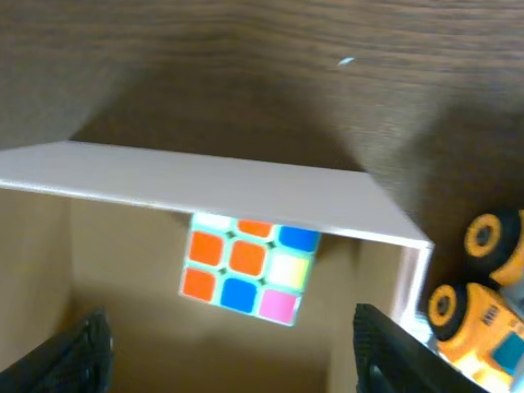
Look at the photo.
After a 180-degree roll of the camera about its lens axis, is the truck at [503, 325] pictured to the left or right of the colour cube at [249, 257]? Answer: Left
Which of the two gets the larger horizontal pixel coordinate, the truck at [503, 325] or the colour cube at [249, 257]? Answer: The truck
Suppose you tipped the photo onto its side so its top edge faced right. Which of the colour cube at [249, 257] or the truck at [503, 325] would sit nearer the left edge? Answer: The truck
